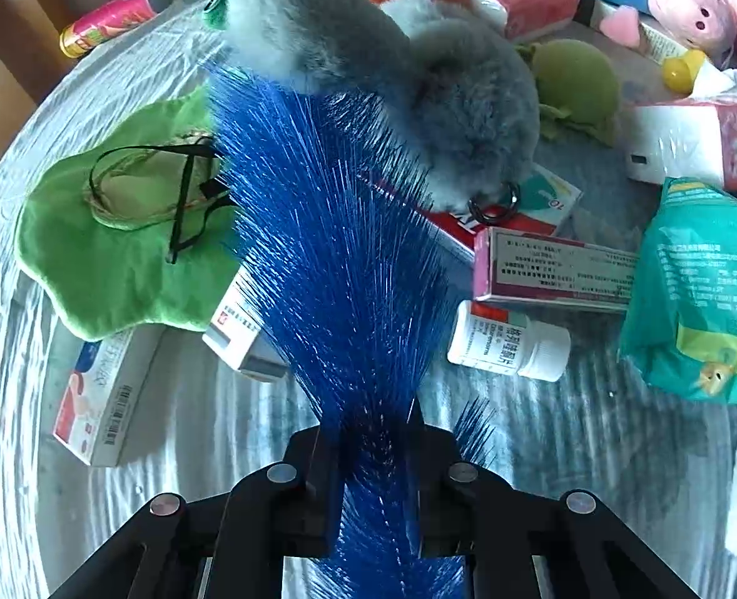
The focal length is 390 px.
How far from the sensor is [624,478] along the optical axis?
0.14 meters

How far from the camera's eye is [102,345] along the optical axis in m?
0.17

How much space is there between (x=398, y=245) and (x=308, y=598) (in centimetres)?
15.7

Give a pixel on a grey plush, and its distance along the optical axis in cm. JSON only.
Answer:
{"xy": [430, 82], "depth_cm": 13.0}

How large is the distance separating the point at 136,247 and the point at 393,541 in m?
0.18

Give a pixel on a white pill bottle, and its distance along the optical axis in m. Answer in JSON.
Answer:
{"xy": [505, 340], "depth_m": 0.145}

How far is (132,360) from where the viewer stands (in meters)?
0.17

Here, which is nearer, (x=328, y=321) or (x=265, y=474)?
(x=265, y=474)

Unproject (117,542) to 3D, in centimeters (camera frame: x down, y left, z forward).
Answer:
(4.6, 4.8, 5.1)

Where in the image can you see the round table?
(5, 370)

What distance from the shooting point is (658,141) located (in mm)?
157

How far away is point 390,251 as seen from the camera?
10.9cm

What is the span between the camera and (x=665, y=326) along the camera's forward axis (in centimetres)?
12.2

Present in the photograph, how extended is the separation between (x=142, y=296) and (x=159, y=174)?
90 millimetres

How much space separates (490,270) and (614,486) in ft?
0.39

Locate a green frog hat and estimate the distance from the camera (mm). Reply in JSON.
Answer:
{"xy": [129, 233], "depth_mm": 181}

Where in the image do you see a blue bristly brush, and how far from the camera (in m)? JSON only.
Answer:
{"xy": [335, 258], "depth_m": 0.105}

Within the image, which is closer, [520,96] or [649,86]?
[520,96]

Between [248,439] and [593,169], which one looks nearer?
[248,439]

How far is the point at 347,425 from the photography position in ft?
0.33

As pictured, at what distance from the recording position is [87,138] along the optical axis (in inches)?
11.35

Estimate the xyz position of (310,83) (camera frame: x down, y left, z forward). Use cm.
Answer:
(-6.4, 1.8, 10.1)
